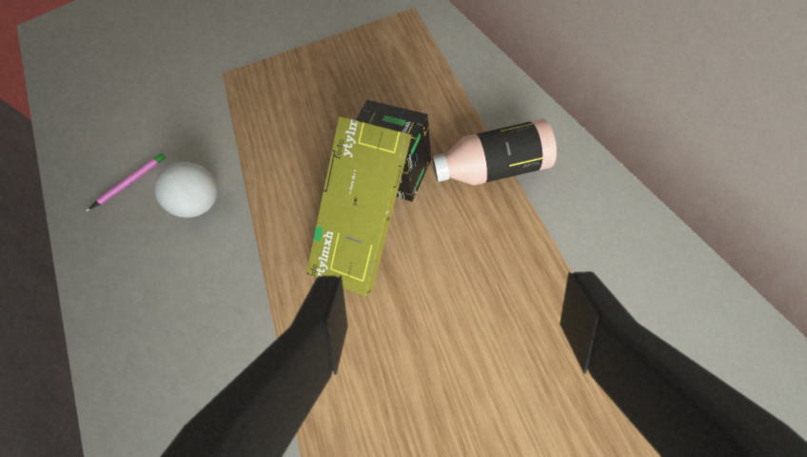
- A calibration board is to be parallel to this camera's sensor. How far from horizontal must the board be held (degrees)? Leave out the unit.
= 26
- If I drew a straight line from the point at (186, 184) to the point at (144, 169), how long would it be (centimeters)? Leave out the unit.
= 13.8
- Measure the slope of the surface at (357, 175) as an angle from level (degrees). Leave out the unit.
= 35
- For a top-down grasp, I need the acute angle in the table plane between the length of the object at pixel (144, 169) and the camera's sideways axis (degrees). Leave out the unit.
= 44
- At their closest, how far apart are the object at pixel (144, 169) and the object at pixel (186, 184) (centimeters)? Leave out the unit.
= 7.2
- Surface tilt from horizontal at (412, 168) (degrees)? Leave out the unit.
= 90
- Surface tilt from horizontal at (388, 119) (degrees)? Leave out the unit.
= 0
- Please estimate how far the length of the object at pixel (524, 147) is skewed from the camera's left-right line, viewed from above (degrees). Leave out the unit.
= 11
